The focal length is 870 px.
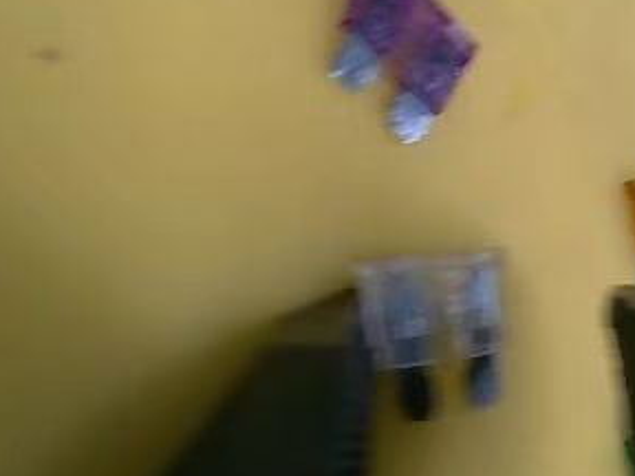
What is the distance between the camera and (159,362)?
0.07m

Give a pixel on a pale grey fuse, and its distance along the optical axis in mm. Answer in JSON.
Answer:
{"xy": [431, 316], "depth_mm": 95}

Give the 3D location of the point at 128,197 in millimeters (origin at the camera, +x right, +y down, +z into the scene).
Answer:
(-16, -4, 77)

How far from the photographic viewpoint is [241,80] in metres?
0.09

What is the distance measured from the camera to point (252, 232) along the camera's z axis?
0.279 feet

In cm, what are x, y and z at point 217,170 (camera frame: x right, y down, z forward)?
(-0.9, -0.6, 8.5)

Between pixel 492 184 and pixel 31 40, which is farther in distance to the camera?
pixel 492 184

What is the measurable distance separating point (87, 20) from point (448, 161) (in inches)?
1.83

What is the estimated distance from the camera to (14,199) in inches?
2.77

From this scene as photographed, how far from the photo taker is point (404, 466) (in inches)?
3.46

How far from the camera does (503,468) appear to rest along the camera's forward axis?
0.10 m

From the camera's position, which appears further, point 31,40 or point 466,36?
point 466,36

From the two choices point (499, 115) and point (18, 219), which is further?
point (499, 115)

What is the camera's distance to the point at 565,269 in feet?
0.38

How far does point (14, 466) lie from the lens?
65 mm

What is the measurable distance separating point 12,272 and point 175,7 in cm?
3.3

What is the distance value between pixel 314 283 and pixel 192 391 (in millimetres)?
18
